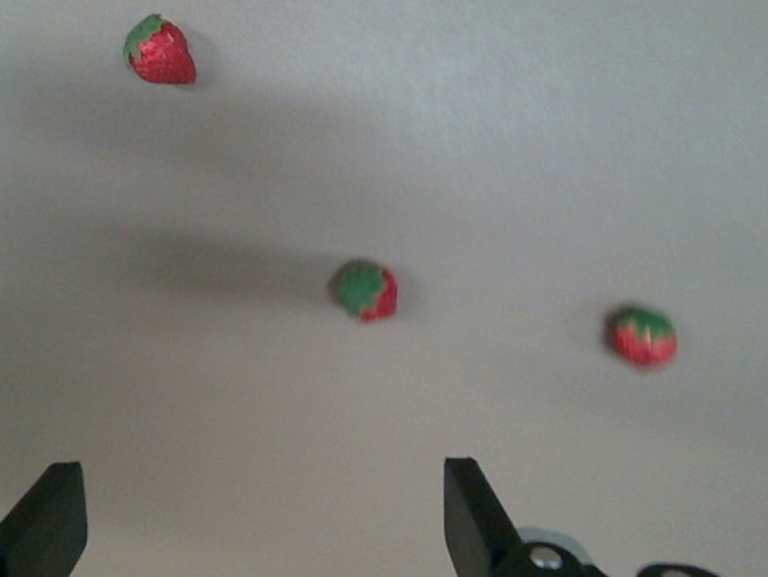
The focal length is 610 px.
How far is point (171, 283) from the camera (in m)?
0.349
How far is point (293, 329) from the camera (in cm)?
35.5
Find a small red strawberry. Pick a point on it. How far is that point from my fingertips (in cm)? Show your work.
Where the fingertips would meet: pixel (265, 470), depth: about 16.4 cm
Small red strawberry: pixel (155, 48), depth: about 29.1 cm
Ahead = object depth - fingertip depth = 29.1 - 16.4 = 12.7 cm
Right of the fingertips: about -6.1 cm
Down from the fingertips: about -15.5 cm
Total distance = sqrt(ahead^2 + right^2 + down^2) = sqrt(12.7^2 + (-6.1)^2 + (-15.5)^2) = 20.9 cm
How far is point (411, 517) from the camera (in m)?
0.386
